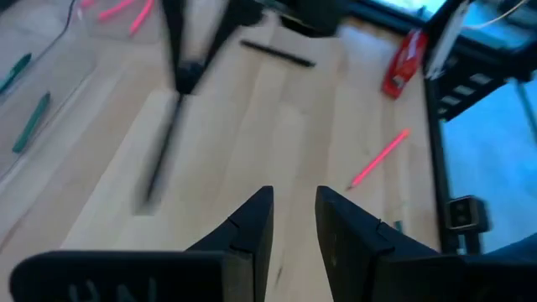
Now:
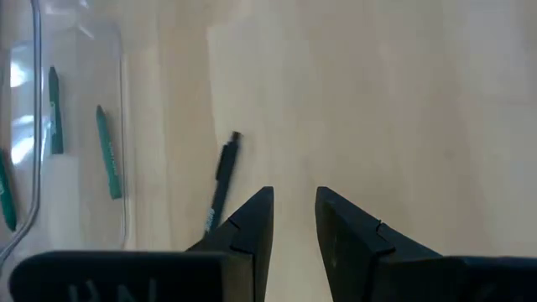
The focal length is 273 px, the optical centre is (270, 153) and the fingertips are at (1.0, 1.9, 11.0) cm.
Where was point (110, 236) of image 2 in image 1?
out of view
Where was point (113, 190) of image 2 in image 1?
[17, 147]
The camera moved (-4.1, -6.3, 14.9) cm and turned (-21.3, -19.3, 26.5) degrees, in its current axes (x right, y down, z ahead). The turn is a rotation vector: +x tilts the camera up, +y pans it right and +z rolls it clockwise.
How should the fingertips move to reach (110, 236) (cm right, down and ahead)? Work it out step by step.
Same point in image 1: out of view, so can't triangulate
Depth by eye ≈ 24.3 cm
Right of the camera ≈ -14.5 cm
Down from the camera ≈ 7.5 cm
From the fingertips = (right, down, depth) - fingertips = (-14.5, 7.5, 24.3) - (1.0, 1.9, 11.0) = (-15.5, 5.6, 13.3) cm
Would the fingertips close on that exact spot? no
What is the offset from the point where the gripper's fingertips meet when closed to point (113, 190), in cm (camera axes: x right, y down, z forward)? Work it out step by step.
Same point in image 1: (17, 147)
Lens distortion: small
Without the rotation = (17, 147) rotated by (21.3, 19.3, -26.5) degrees = (146, 132)
Shift in y = 132 - 190 = -58 px
Pixels from centre = 132 - 153 = -21 px
Depth = (focal length * move down - pixels from centre * move ahead) / shift = (273 * (-6.3) - (-21) * 14.9) / (-58) = (-1719.9 - (-312.9)) / (-58) = -1407 / (-58) = 24.3 cm
Right of the camera ≈ -14.2 cm
Down from the camera ≈ 3.3 cm
From the fingertips = (right, down, depth) - fingertips = (-14.2, 3.3, 24.3) - (1.0, 1.9, 11.0) = (-15.2, 1.4, 13.3) cm
Would the fingertips close on that exact spot? no
